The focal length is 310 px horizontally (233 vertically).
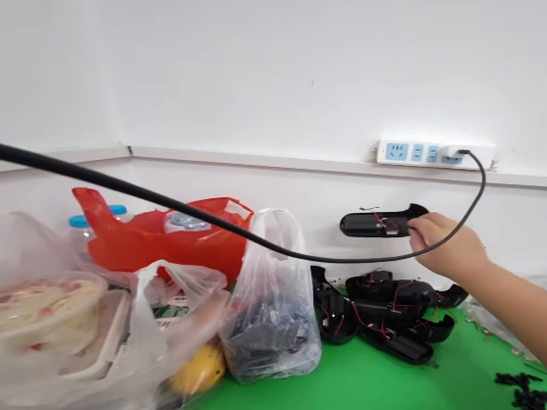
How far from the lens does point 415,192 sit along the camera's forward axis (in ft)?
1.67

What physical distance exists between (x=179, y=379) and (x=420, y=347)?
12.41 inches

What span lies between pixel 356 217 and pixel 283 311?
0.688 ft

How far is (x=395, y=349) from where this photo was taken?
0.40 metres

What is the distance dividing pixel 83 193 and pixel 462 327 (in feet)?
1.98

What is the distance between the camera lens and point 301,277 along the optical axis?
0.42m

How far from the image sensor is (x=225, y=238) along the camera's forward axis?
51.7 cm

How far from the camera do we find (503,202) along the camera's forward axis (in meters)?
0.51

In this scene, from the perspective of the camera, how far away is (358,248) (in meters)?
0.60

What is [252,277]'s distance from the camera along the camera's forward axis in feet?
1.40

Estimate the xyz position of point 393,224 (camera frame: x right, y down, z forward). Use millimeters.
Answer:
(183, 39, 449)

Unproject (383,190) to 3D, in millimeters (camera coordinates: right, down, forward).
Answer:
(196, -37, 534)

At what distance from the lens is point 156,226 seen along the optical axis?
1.838 feet

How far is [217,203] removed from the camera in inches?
24.91

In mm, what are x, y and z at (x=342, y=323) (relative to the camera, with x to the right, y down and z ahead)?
(111, 263, 487)

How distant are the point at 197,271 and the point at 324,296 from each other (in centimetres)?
26.3
